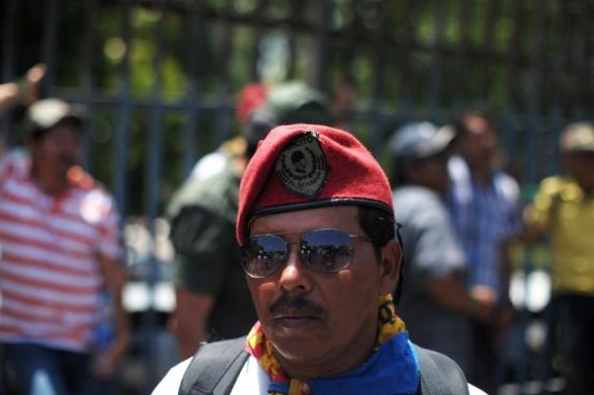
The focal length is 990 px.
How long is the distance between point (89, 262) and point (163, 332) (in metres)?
2.99

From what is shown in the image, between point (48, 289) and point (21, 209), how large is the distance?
0.37 m

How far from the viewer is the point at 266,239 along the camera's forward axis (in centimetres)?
201

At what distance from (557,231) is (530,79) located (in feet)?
3.94

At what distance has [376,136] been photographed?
5689 mm

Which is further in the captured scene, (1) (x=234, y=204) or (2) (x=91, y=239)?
(2) (x=91, y=239)

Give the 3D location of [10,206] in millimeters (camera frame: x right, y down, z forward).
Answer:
(-1257, 38, 4380)

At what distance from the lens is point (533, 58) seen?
22.3 ft

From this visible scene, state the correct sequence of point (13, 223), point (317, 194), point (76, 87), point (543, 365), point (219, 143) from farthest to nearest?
point (76, 87) → point (543, 365) → point (219, 143) → point (13, 223) → point (317, 194)

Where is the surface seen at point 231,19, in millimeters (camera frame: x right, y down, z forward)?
(-339, -920, 5114)

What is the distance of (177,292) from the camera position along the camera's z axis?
366cm

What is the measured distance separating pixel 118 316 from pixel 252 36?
1.61 meters

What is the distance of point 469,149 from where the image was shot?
5.84 meters

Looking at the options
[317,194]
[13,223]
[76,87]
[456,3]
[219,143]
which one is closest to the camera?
[317,194]

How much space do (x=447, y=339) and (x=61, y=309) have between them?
1703 millimetres

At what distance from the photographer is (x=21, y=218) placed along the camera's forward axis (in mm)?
4376

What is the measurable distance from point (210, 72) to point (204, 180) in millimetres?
10153

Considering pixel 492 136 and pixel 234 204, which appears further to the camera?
pixel 492 136

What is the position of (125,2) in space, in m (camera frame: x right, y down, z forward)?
(-0.82, -0.93, 4.76)

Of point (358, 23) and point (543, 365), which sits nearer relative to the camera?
point (358, 23)

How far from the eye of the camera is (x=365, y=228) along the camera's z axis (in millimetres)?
2015

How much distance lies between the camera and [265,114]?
11.8ft

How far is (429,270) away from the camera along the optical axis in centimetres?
408
